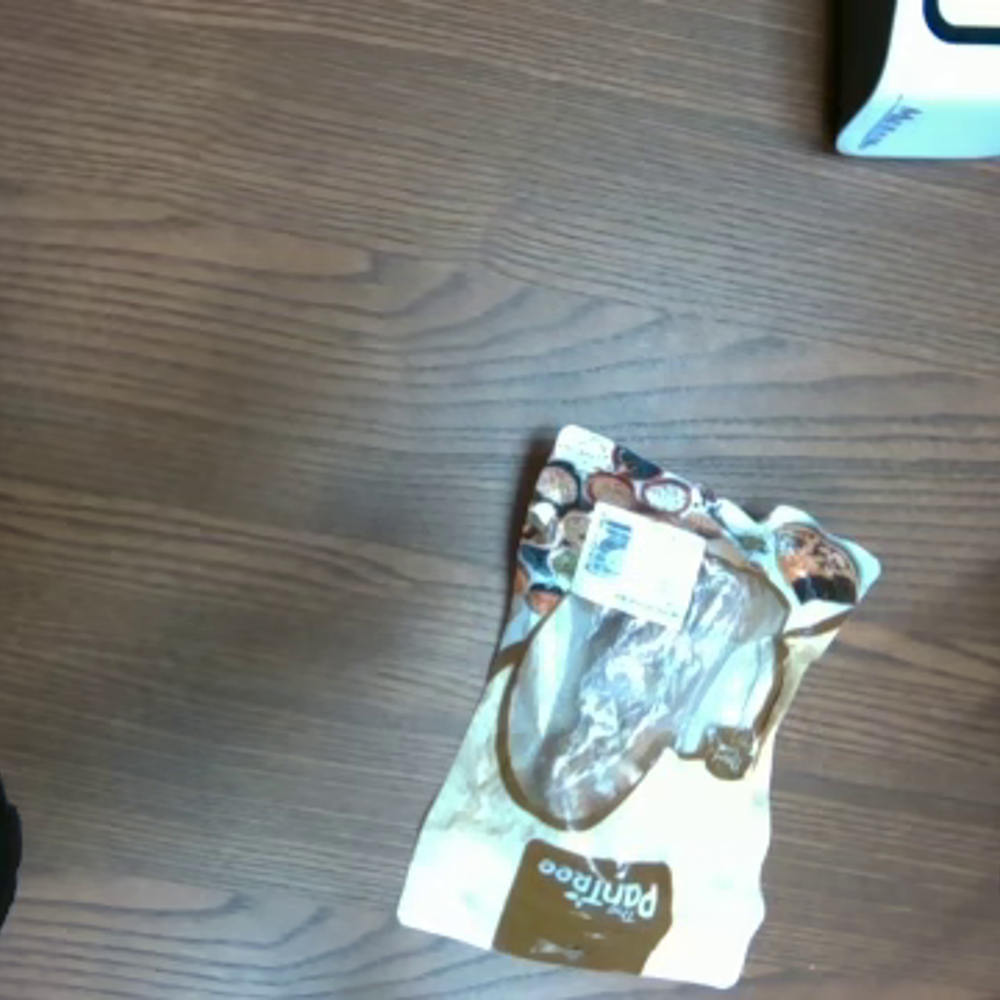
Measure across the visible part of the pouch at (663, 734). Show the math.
Real size ~ 13.2 cm
Edge pixels: (488, 675), (769, 770)
Apparent size = sqrt((769 - 488)**2 + (770 - 675)**2) = 297 px
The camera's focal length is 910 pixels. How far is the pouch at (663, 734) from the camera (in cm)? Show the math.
Distance = focal length * real size / apparent size = 910 * 13.2 / 297 = 40.4 cm
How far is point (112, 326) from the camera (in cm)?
37.9
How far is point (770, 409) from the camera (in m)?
0.403
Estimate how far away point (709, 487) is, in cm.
40.2
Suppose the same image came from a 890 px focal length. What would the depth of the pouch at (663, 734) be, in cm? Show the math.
Distance = focal length * real size / apparent size = 890 * 13.2 / 297 = 39.6 cm
